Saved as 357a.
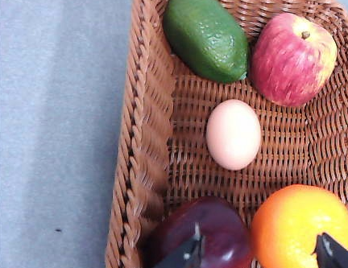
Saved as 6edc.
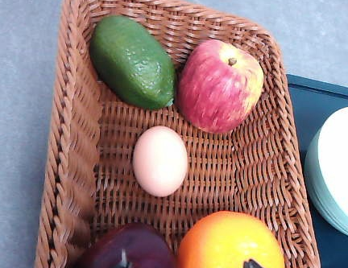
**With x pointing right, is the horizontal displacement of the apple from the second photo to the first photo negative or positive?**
positive

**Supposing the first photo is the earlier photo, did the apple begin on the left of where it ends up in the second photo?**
no

